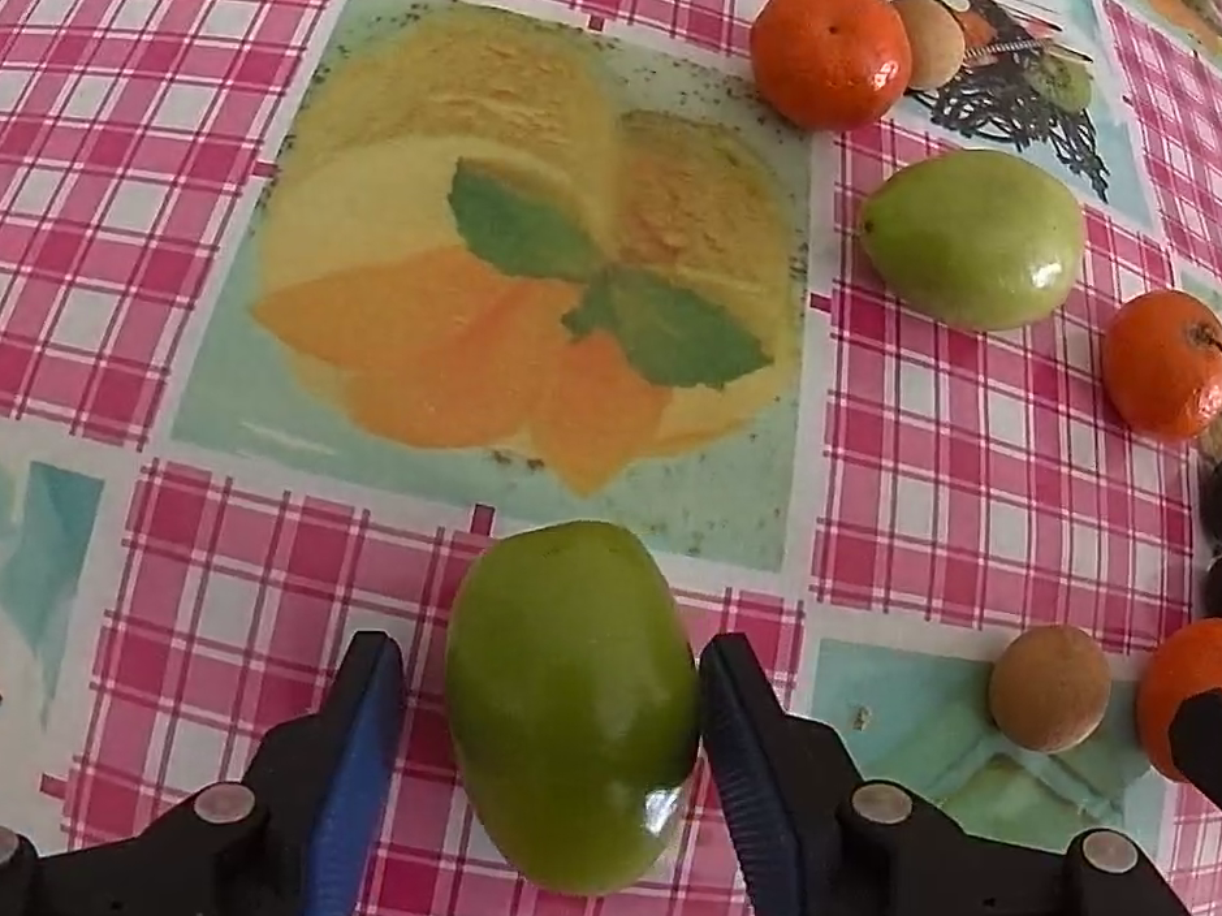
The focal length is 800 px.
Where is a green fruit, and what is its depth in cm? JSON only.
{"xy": [574, 708], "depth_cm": 9.8}
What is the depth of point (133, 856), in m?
0.067
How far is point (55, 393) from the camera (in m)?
0.130
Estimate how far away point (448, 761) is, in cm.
12.5
